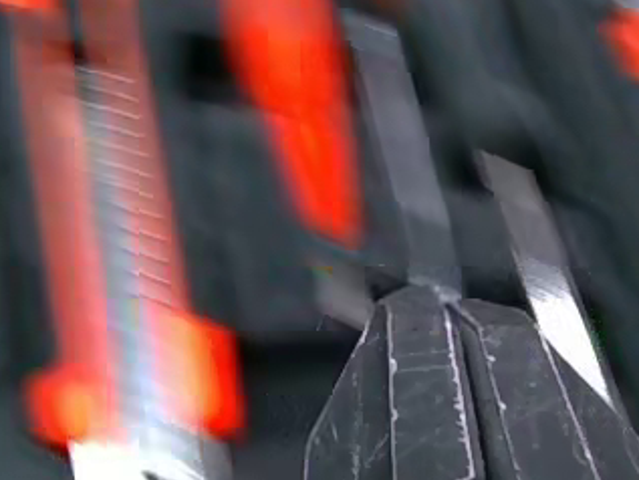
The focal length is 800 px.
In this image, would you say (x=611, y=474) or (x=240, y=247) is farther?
(x=240, y=247)

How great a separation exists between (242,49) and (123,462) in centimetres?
8.9

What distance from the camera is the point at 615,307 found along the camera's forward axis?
155 millimetres

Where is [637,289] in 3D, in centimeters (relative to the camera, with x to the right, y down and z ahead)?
(6.4, 1.0, 15.7)

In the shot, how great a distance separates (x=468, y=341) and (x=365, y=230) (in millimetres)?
75

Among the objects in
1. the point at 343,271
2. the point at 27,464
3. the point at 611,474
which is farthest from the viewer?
the point at 343,271

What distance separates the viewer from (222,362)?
0.137 m

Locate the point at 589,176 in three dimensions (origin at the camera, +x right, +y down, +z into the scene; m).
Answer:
(0.059, -0.014, 0.170)

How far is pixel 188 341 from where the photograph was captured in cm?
13.7

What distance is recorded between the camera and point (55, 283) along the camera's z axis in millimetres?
138

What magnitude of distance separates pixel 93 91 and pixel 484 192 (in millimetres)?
77

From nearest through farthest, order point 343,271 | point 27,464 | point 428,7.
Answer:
1. point 27,464
2. point 343,271
3. point 428,7

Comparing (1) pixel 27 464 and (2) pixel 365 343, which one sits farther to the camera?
(1) pixel 27 464

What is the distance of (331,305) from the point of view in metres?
0.146

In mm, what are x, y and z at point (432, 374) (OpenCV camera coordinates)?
(11, 12, 74)

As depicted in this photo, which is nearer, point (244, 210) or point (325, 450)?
point (325, 450)

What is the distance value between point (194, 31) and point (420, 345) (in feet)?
0.376

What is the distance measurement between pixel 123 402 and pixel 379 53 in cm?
9.5

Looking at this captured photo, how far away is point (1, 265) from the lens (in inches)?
5.52

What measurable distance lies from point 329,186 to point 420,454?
0.098 metres

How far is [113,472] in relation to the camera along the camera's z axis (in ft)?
0.407

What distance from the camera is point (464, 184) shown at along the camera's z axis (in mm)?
150

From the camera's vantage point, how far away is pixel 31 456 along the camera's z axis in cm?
12.5
